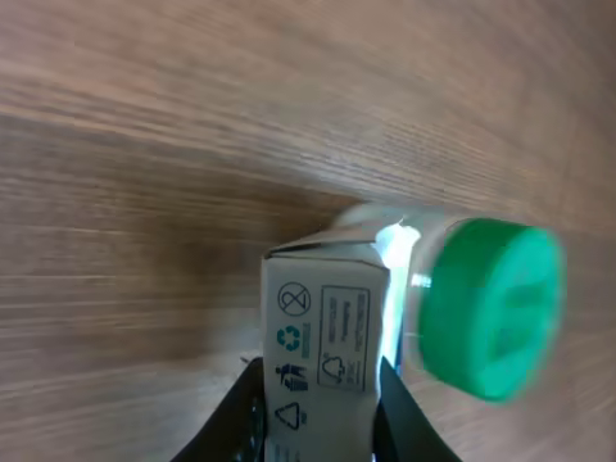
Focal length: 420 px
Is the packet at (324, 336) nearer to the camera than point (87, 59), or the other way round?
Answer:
The packet at (324, 336) is closer.
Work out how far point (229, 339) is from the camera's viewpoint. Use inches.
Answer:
It's about 7.0 in away.
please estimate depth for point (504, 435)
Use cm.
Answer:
The depth is 36.3 cm.
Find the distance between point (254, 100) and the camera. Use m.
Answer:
Depth: 0.168 m.
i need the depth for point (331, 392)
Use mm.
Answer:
Maybe 77 mm.
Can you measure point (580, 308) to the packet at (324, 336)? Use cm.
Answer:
46.1 cm
